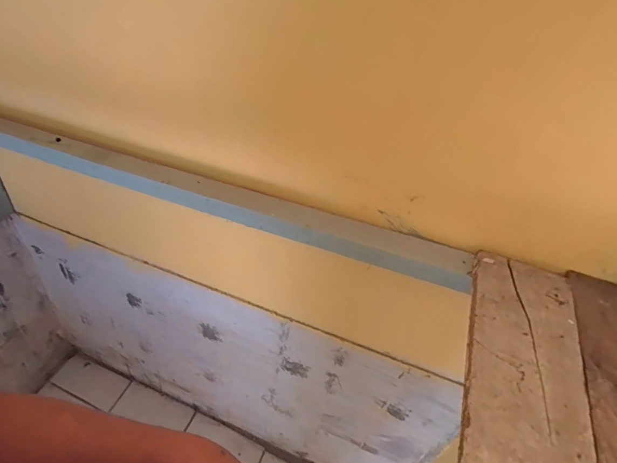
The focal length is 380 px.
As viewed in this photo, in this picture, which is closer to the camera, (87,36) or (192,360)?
(87,36)

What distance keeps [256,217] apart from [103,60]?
0.341m

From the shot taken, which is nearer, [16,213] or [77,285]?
[16,213]

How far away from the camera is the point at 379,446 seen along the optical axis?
109.0cm

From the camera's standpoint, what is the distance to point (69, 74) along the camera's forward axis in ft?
1.798

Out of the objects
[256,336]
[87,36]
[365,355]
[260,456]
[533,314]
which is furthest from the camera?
[260,456]

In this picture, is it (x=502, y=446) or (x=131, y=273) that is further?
(x=131, y=273)

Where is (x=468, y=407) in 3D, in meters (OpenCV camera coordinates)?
(0.168, 0.188, 0.431)

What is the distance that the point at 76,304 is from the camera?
1190 mm

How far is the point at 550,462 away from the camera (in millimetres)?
403

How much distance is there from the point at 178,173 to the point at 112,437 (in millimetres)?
478

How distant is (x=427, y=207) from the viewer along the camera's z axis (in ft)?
2.065

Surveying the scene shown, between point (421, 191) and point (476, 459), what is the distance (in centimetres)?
36.6

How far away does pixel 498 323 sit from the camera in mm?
522

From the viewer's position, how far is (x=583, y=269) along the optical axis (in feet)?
2.008

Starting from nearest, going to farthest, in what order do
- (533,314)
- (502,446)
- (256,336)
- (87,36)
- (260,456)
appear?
(502,446), (87,36), (533,314), (256,336), (260,456)

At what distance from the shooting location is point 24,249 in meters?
1.039

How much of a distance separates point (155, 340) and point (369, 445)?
71.6cm

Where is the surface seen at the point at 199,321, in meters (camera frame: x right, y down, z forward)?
(-0.302, 0.246, 1.015)

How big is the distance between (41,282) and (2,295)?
4.21 inches

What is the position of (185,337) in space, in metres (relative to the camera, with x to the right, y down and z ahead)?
(-0.368, 0.316, 1.100)

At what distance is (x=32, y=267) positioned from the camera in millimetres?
1088

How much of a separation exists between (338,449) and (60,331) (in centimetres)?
103.4
